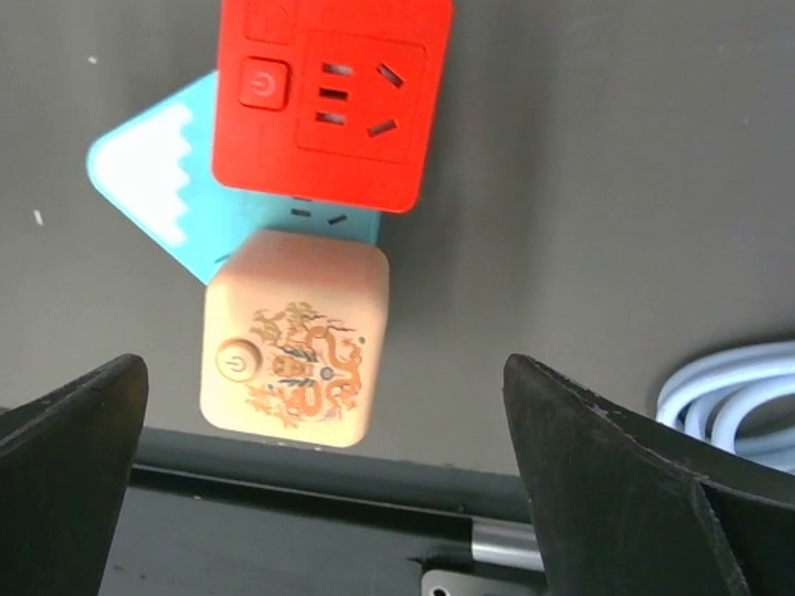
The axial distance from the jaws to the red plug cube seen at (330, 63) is 6.2 cm.
